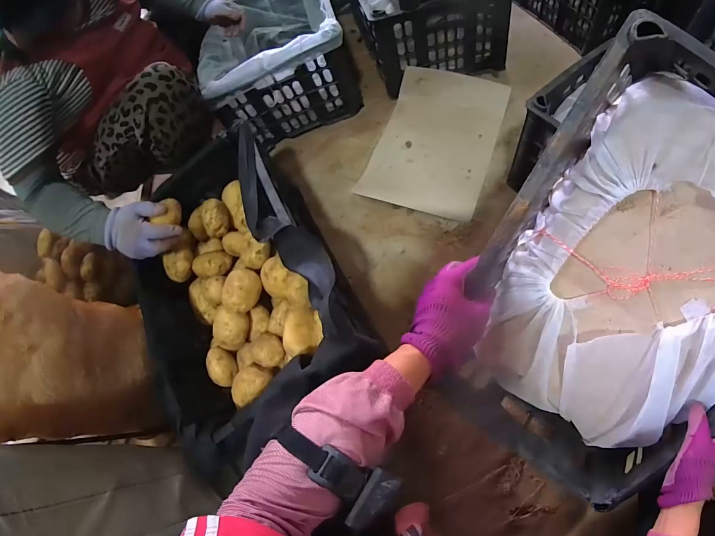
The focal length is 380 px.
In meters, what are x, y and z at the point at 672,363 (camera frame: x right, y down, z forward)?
(0.302, 0.085, 0.264)

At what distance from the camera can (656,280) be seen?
0.277 meters

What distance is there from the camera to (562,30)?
87.3cm

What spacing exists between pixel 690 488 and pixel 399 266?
661 mm

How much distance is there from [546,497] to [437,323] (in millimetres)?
519

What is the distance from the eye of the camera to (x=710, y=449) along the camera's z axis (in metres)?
0.213

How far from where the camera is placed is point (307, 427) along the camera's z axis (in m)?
0.325

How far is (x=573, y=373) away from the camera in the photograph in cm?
35.5

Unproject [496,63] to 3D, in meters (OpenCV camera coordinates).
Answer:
(0.323, -0.563, 0.858)

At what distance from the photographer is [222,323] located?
2.151 feet

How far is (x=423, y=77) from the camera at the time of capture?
0.863 meters

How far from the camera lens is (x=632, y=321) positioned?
30.1 cm

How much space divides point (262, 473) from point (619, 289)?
15.10 inches

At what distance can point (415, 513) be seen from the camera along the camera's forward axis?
52.6 cm

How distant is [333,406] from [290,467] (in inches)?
2.75

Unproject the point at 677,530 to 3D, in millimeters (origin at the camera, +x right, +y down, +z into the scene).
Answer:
(297, 254, 198)

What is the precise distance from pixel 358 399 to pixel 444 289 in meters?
0.146
